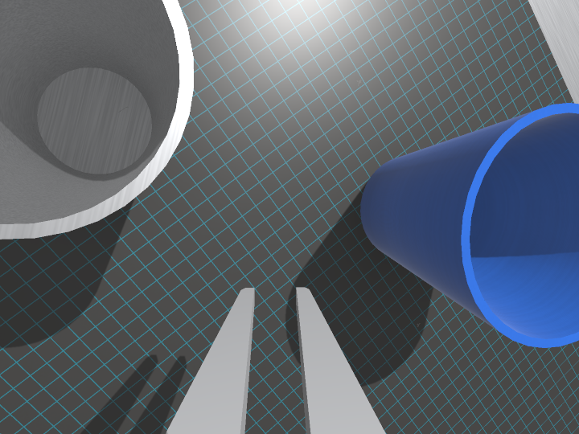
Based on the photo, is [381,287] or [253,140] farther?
[381,287]

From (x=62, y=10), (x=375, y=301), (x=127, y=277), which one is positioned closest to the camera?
(x=62, y=10)

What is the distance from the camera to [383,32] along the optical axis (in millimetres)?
199

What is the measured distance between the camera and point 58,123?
0.524 feet

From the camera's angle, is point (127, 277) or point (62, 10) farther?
point (127, 277)

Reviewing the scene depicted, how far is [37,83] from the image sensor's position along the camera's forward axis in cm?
15.0

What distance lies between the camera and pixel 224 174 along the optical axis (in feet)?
0.604

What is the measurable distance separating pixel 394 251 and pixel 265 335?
0.076 meters

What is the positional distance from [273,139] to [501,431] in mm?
228

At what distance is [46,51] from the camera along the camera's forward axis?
13.8cm

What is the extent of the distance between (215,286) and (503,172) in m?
0.143

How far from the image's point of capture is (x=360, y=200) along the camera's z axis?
0.672ft

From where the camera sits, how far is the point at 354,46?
196mm

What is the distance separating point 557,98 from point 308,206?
0.167 metres

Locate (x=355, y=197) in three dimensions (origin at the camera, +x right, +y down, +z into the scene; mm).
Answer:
(34, -10, 204)

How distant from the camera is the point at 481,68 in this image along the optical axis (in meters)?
0.217

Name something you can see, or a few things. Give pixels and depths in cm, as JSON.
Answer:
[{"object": "cup", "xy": [504, 224], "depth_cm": 18.5}]

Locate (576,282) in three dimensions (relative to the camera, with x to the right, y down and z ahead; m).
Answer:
(0.109, 0.025, 0.149)
